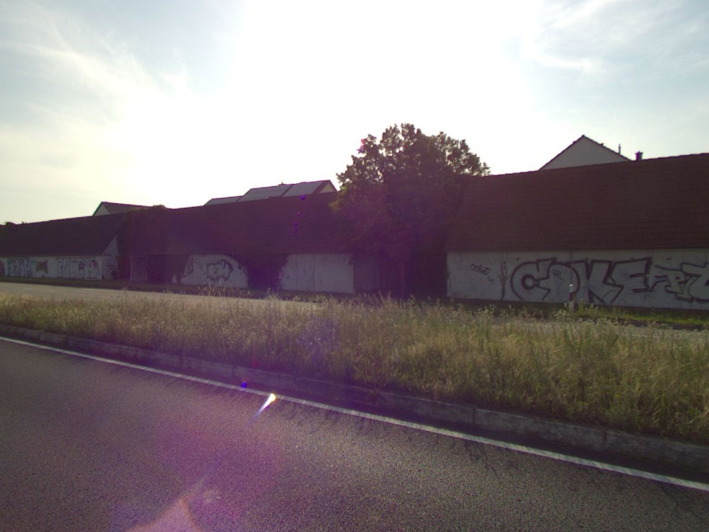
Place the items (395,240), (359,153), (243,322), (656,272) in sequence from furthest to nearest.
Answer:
1. (359,153)
2. (395,240)
3. (656,272)
4. (243,322)

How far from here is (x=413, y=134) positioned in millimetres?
32854

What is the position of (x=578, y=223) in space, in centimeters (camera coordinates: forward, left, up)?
(2722, -1004, 191)

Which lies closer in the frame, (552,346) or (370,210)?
(552,346)

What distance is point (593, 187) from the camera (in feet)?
92.6

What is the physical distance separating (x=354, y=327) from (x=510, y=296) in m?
22.4

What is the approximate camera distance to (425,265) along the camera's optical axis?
3079 cm

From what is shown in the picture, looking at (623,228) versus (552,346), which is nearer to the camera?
(552,346)

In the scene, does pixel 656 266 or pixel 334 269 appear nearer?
pixel 656 266

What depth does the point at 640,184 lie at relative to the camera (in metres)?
27.2

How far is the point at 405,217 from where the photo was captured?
29.3 metres

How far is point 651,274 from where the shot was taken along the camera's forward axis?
82.1 feet

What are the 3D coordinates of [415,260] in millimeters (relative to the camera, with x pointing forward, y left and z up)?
(34358, -3513, 327)

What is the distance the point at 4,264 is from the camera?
63.2 meters

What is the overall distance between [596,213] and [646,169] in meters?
2.99

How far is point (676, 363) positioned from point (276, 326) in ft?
15.1

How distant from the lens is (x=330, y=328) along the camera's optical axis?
751cm

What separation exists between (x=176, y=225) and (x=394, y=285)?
70.3 feet

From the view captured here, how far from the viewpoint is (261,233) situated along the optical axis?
3962cm

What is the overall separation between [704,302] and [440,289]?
12.8 metres

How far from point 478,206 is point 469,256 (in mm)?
3004

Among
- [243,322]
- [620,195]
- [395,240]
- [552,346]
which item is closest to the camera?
[552,346]

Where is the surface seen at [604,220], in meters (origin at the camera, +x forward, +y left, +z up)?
(26.63, -10.93, 1.98)
